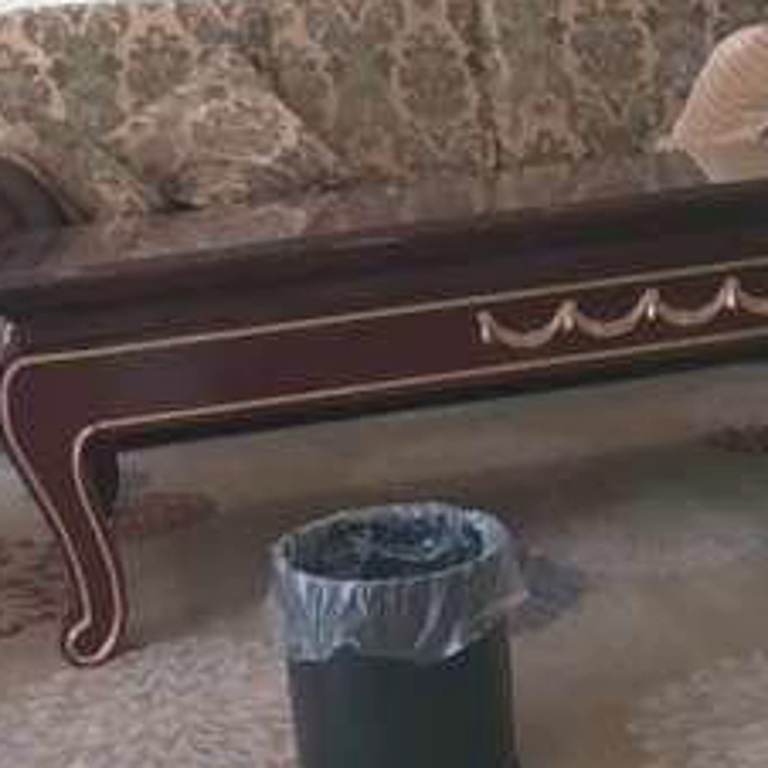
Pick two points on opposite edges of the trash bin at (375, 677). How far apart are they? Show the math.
True span ≈ 20.2 cm
Edge pixels: (288, 687), (508, 662)
Span in the image = √((508 − 288)² + (687 − 662)²) = 221 px
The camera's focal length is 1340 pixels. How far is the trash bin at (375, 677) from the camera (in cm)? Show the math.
Distance = focal length × true span / span in the image = 1340 × 20.2 / 221 = 122.5 cm
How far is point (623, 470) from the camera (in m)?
2.31
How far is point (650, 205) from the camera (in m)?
1.63
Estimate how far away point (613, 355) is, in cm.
171.7
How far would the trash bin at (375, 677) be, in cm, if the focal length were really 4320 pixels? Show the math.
Distance = focal length × true span / span in the image = 4320 × 20.2 / 221 = 394.9 cm
